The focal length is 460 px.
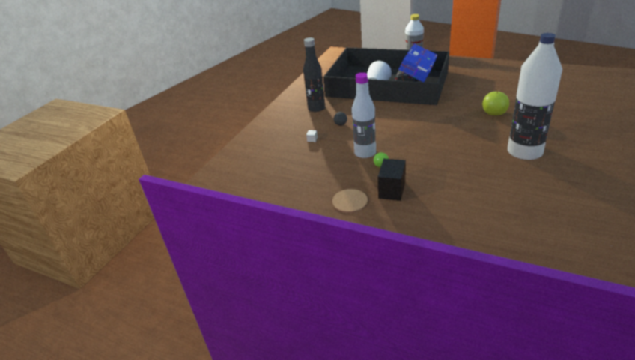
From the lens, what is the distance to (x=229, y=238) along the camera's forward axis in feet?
3.63

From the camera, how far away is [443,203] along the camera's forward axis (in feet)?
3.59

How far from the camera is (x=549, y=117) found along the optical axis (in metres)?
1.13

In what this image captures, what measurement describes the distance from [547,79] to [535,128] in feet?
0.42

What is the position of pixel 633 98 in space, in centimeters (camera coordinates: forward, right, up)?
(138.9, 94.9, 24.4)

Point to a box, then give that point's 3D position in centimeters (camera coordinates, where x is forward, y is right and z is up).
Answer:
(418, 62), at (147.3, 32.0, 37.3)

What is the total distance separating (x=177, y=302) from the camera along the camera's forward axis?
200.2 centimetres

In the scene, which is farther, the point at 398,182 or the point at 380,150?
the point at 380,150

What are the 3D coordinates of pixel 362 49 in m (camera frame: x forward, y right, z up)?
(1.724, 0.169, 0.484)

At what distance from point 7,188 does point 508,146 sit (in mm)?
1826

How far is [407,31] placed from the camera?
1.73 meters

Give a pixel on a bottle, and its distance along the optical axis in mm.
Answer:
(313,79), 1451 mm

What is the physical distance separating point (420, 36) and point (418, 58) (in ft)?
0.91

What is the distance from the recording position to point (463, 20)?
2.71 metres

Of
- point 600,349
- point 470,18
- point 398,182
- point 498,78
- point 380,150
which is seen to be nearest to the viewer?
point 600,349

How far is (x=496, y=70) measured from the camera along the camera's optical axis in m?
1.64

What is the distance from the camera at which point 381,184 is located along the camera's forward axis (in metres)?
1.10

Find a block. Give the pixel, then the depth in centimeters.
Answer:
(392, 179), 108.4 centimeters

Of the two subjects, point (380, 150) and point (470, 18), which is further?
point (470, 18)

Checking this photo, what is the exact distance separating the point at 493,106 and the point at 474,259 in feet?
2.23
